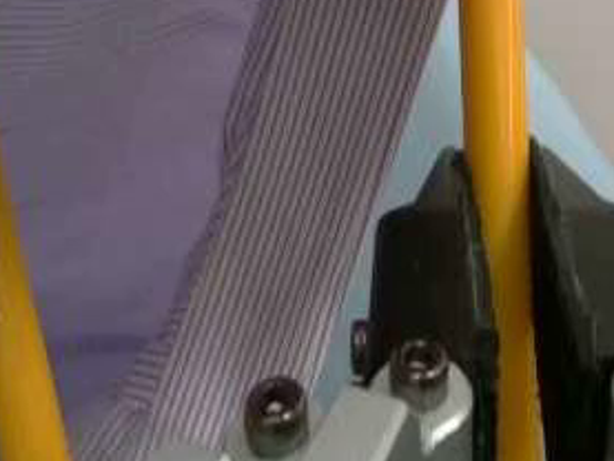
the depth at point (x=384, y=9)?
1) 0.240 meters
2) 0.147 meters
2) 0.147 meters
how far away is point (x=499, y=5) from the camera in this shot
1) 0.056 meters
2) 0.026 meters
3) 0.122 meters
3) 0.122 meters
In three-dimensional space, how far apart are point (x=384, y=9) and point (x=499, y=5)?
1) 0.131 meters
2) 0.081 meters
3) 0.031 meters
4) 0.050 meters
3) 0.031 meters
